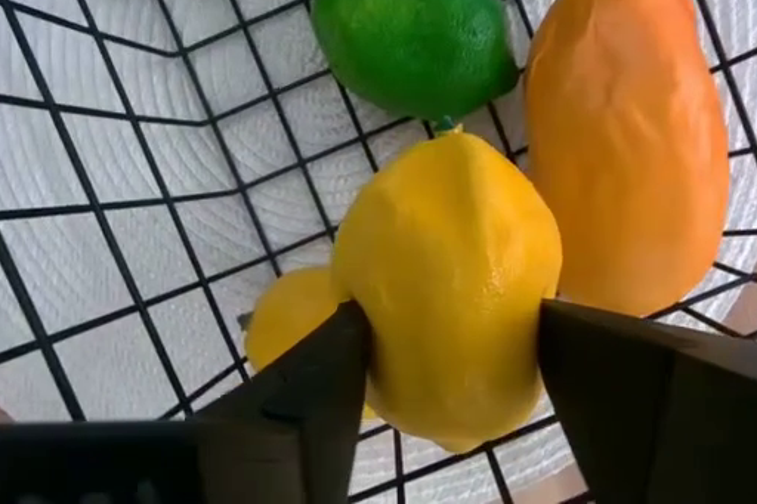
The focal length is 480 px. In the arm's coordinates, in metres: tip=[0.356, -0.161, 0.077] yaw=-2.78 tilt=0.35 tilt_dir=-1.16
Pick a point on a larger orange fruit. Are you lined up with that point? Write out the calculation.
Larger orange fruit: pixel (629, 169)
Where the gripper would land: (453, 320)
Error right in the picture ≈ 0.051 m
Error up in the picture ≈ 0.038 m
Picture right, in the arm's axes = (cos(yaw), sin(yaw)) = (cos(-2.78), sin(-2.78)) = (-0.935, -0.354)
Picture up, in the arm's axes = (-sin(yaw), cos(yaw)) = (0.354, -0.935)
Move = error right × picture right + error up × picture up = 0.051 × (-0.935, -0.354) + 0.038 × (0.354, -0.935) = (-0.034, -0.054) m
Target = tip + move = (0.356, -0.161) + (-0.034, -0.054) = (0.322, -0.215) m
Distance to move = √((-0.034)² + (-0.054)²) = 0.064 m
Lined up (within 0.02 m)? 0.064 ≥ 0.02, so no
